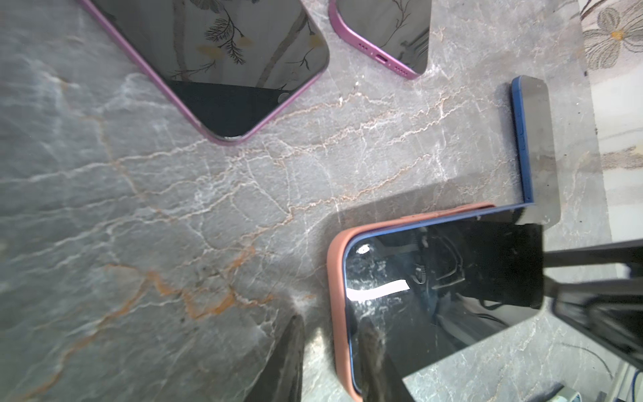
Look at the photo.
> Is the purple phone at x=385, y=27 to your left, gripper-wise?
No
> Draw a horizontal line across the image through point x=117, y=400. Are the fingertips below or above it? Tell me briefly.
The fingertips appear above point x=117, y=400 in the image.
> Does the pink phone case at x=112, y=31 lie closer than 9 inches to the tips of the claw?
Yes
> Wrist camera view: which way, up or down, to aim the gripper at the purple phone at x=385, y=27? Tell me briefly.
Up, in the camera frame.
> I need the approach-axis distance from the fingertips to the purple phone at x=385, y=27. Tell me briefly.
3.8 inches or so.
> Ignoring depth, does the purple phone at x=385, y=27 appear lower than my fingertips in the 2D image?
No.
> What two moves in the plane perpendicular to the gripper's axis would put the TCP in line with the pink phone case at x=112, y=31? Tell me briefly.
Go 2.6 inches to the left and 3.9 inches up.
